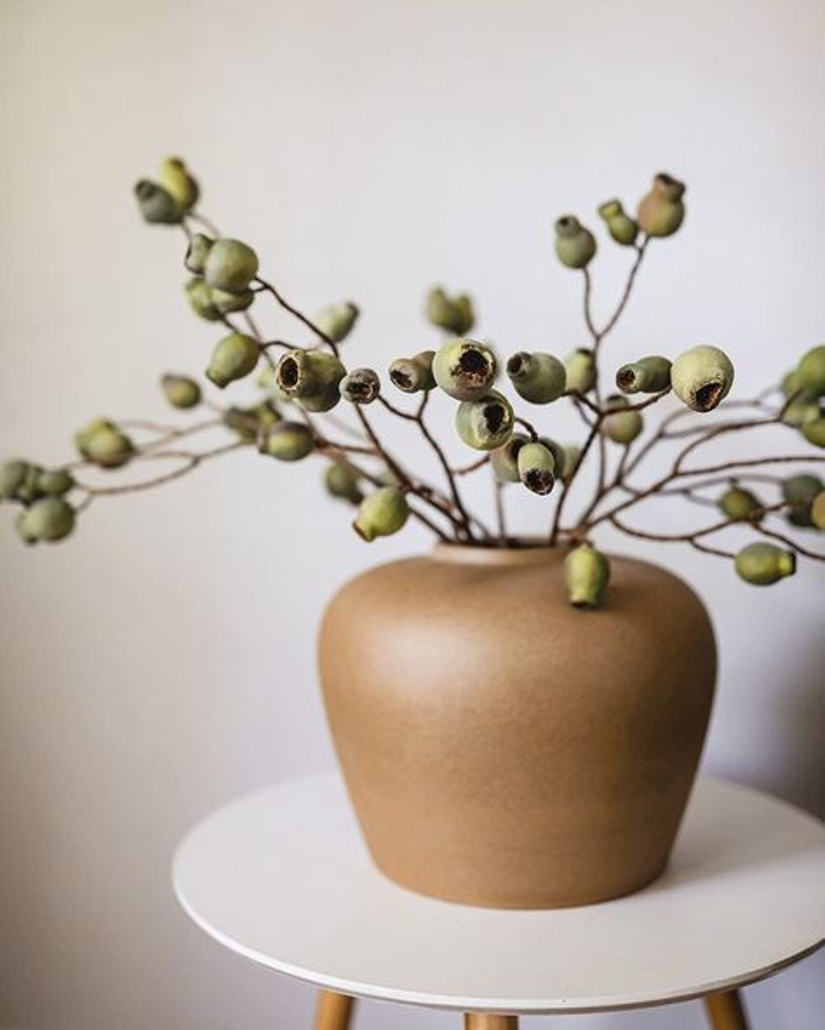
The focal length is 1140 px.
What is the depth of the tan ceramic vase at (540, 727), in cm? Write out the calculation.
Endpoints: (319, 687), (717, 687)
Actual size ≈ 23.6 cm
Size in the image = 717 - 319 = 398 px
Distance from the camera = focal length * actual size / size in the image = 1140 * 23.6 / 398 = 67.6 cm
